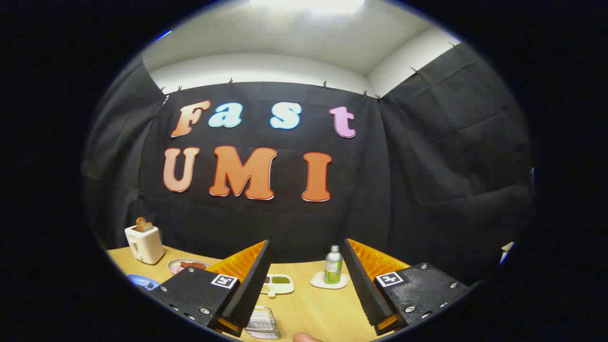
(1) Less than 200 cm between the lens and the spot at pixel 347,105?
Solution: Yes.
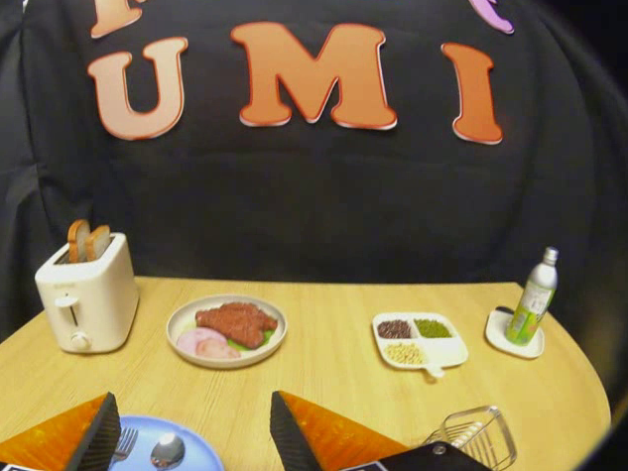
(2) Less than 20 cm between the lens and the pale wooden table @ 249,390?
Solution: No.
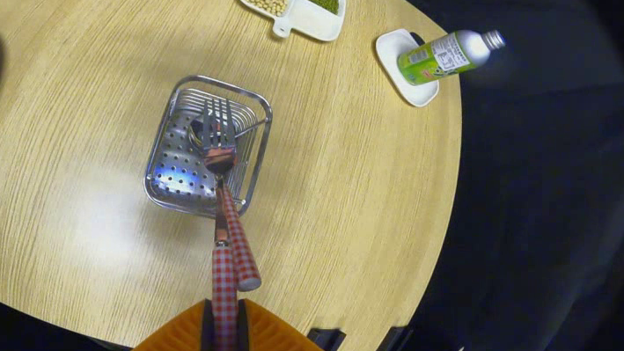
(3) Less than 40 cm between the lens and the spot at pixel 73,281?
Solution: Yes.
